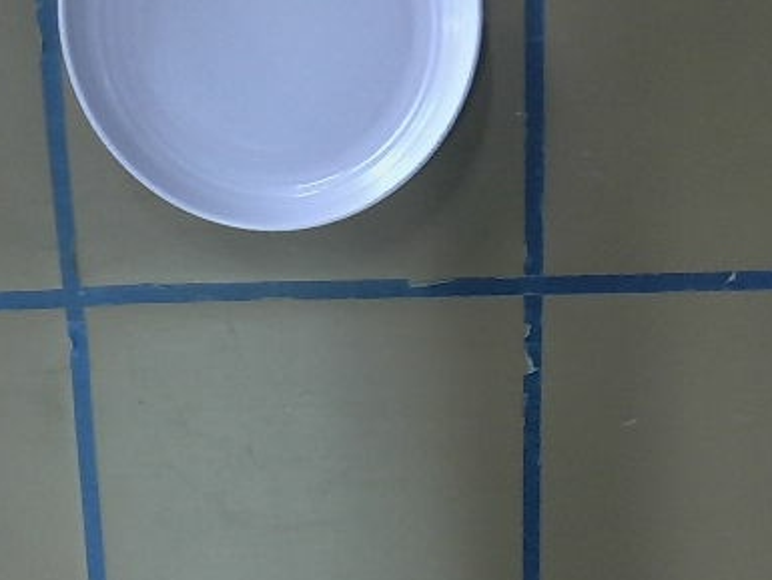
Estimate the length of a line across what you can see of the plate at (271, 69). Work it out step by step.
True size ≈ 19.2 cm
Edge pixels: (71, 75), (472, 75)
Size in pixels = 472 - 71 = 401 px
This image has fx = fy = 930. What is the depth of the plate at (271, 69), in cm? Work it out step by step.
Depth = focal length · true size / size in pixels = 930 · 19.2 / 401 = 44.5 cm
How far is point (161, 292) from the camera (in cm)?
49.1
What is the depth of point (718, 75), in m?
0.463
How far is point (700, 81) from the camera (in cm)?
46.4
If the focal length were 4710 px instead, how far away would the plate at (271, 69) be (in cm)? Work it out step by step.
Depth = focal length · true size / size in pixels = 4710 · 19.2 / 401 = 225.5 cm
